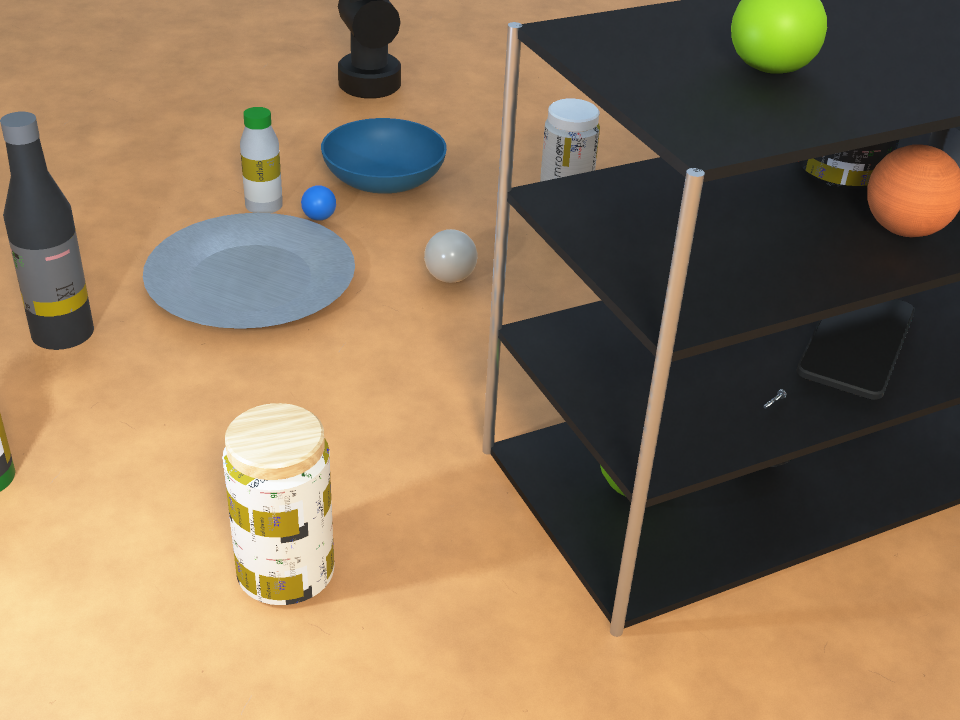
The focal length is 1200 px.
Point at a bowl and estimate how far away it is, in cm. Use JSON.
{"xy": [383, 154], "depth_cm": 149.7}
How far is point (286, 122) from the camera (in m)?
1.57
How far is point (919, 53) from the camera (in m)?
0.83
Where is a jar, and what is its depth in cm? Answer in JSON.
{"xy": [279, 503], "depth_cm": 85.9}
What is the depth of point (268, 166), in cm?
135.3
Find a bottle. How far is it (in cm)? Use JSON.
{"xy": [43, 242], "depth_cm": 109.9}
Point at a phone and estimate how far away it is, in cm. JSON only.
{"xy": [857, 348], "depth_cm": 98.3}
